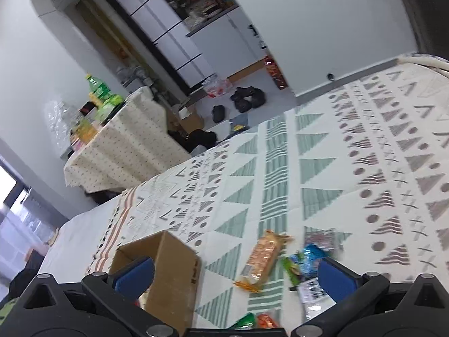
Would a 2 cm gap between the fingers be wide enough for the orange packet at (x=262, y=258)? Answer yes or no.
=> no
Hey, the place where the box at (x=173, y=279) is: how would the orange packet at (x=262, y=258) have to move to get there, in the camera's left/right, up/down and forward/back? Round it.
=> 13 cm to the left, 4 cm down, 1 cm forward
